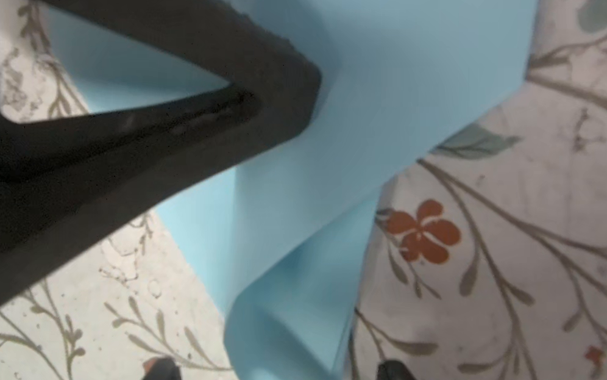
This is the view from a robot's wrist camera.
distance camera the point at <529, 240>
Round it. 9 centimetres.
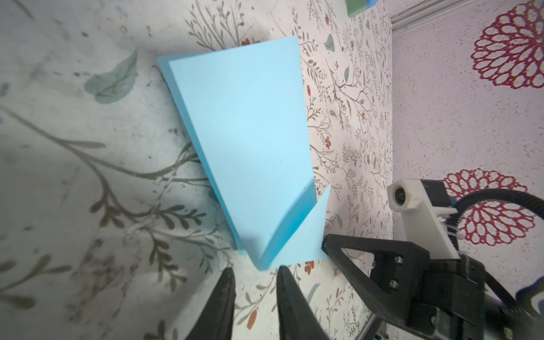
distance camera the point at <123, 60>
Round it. 8 centimetres.
